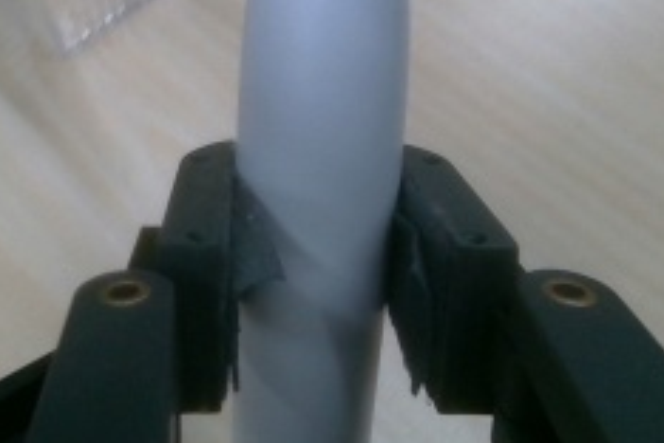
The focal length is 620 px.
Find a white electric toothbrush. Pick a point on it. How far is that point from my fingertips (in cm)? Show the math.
Where the fingertips would meet: pixel (300, 186), depth ≈ 11.2 cm
White electric toothbrush: pixel (324, 21), depth ≈ 7.9 cm
Ahead = object depth − fingertip depth = 7.9 − 11.2 = -3.3 cm
Right of the fingertips ≈ 0.1 cm
Down from the fingertips ≈ -2.3 cm
Straight-line distance = √(ahead² + right² + down²) = √((-3.3)² + 0.1² + (-2.3)²) = 4.0 cm
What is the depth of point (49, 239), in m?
0.215
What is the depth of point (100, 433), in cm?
5.1
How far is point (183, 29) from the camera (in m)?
0.255
